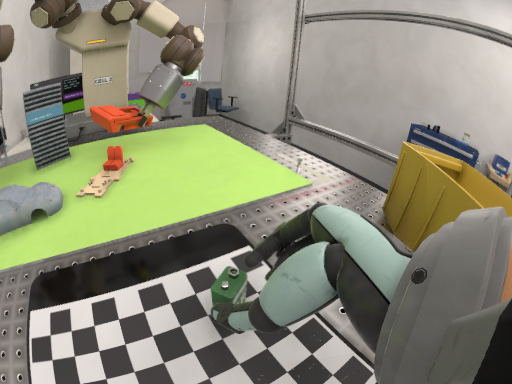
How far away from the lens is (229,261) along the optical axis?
8.47 inches

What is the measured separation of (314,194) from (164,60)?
0.463 meters

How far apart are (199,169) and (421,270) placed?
40.0cm

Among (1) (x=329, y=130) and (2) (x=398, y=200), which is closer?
(2) (x=398, y=200)

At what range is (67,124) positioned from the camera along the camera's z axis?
1.952 feet

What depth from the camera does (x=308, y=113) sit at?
3070 mm

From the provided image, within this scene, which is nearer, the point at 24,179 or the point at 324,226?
the point at 324,226

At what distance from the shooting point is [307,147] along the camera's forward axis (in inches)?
128.48

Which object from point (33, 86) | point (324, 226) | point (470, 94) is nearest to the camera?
point (324, 226)

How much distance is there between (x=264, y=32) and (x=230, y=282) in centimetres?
440.1

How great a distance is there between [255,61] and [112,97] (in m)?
3.789

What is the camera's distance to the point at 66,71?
245.9 cm

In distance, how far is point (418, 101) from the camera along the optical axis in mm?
1710

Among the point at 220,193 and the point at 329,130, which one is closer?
the point at 220,193

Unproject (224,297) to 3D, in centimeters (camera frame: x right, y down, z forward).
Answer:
(-2.1, 7.0, 13.2)

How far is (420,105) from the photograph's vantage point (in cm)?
170.5

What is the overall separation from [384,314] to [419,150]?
343mm

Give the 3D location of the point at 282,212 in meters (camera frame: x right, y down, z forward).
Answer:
(0.038, 0.030, 0.311)

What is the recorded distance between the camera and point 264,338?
14.4 centimetres

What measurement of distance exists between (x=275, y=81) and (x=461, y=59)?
292.4 cm

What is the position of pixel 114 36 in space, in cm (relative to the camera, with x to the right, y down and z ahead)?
(-54.5, -59.9, 56.1)

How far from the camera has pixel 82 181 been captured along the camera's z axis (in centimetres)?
32.6

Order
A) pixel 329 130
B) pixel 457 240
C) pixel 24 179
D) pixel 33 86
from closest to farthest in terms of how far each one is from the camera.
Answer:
pixel 457 240, pixel 24 179, pixel 329 130, pixel 33 86
